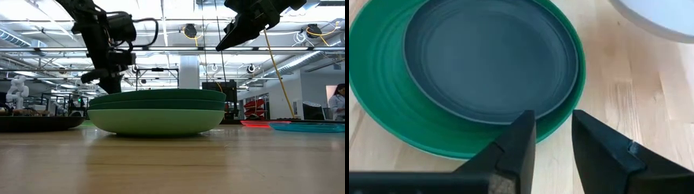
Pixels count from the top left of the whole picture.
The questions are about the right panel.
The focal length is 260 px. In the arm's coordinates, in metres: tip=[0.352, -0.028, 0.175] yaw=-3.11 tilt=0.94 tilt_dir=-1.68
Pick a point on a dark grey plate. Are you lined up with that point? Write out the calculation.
Dark grey plate: pixel (491, 51)
Where the gripper would land if it went straight down: (507, 188)
Error right in the image ≈ -0.029 m
Error up in the image ≈ 0.142 m
Image right, in the arm's axes = (cos(yaw), sin(yaw)) = (cos(-3.11), sin(-3.11)) = (-1.000, -0.032)
Image up, in the arm's axes = (-sin(yaw), cos(yaw)) = (0.032, -1.000)
Move = error right × image right + error up × image up = -0.029 × (-1.000, -0.032) + 0.142 × (0.032, -1.000) = (0.034, -0.141) m
Target = tip + move = (0.352, -0.028) + (0.034, -0.141) = (0.386, -0.169) m
Distance to move = √(0.034² + (-0.141)²) = 0.145 m
Lined up (within 0.02 m)? 0.145 ≥ 0.02, so no
